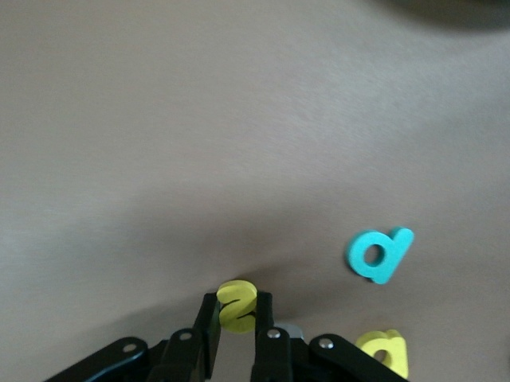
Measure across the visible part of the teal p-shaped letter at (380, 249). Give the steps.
Actual size ~ 2.6 cm
Endpoints: (355, 234), (400, 262)
Size in the image = sqrt((400 - 355)**2 + (262 - 234)**2) = 53 px
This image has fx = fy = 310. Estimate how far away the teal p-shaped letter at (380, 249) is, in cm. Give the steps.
Depth = focal length * actual size / size in the image = 310 * 2.6 / 53 = 15.2 cm
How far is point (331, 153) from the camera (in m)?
0.16
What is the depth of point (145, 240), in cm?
16.3
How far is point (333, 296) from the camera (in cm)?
16.3
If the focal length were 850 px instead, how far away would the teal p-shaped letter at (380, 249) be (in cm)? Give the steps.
Depth = focal length * actual size / size in the image = 850 * 2.6 / 53 = 41.7 cm
